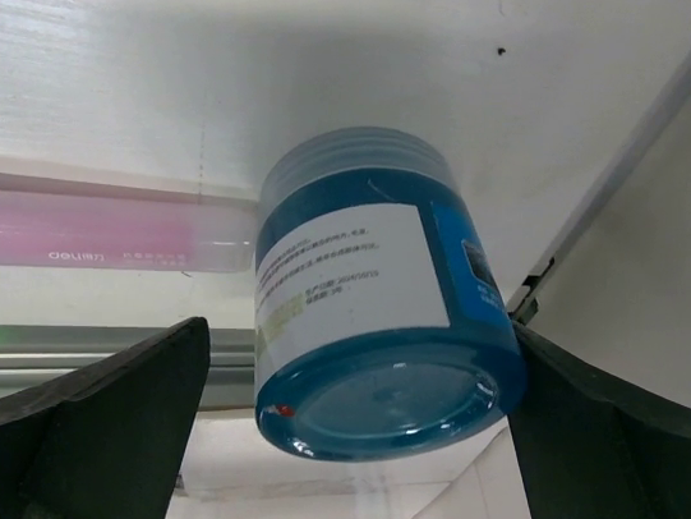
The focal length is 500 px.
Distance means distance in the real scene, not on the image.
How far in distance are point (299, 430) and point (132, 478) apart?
0.035 m

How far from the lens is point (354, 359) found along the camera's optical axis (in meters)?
0.096

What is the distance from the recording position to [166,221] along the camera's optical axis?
5.77 inches

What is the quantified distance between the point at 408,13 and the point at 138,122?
7.2 centimetres

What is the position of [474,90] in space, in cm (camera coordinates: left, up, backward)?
(-3.4, 4.5, -13.2)

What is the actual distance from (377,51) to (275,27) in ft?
0.081

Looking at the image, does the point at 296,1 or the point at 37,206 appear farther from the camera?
the point at 37,206

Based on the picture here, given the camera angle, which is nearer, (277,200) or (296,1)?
(296,1)

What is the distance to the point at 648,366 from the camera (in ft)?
0.669

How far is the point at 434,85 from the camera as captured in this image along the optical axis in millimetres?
130

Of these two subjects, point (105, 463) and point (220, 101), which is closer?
point (105, 463)

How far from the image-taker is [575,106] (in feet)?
0.459

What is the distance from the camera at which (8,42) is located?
4.42 inches

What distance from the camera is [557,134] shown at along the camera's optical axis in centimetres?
14.7

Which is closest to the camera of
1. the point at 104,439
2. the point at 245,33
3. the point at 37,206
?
the point at 104,439

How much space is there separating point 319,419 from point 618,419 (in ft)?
0.206

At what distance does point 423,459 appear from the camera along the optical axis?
328 mm

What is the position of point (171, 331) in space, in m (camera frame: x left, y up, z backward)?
(0.045, -0.019, -0.132)

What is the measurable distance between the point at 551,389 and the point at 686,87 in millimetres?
104

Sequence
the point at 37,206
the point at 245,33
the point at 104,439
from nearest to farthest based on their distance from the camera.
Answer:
the point at 104,439, the point at 245,33, the point at 37,206

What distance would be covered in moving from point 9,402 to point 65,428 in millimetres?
14

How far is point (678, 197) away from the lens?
185 mm

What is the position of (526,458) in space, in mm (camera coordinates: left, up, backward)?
(-43, -47, -116)
